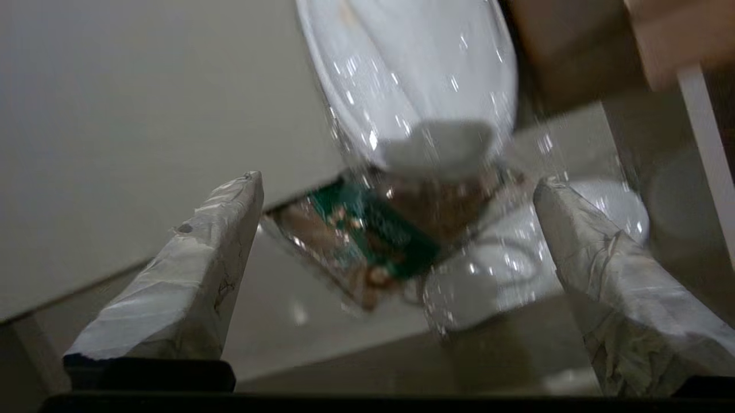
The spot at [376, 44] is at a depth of 0.24 m.
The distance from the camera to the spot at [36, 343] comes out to 0.67 m.
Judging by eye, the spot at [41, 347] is 0.67 m from the camera.
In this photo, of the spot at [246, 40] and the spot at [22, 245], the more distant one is the spot at [22, 245].
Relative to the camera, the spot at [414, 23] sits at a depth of 0.24 m.
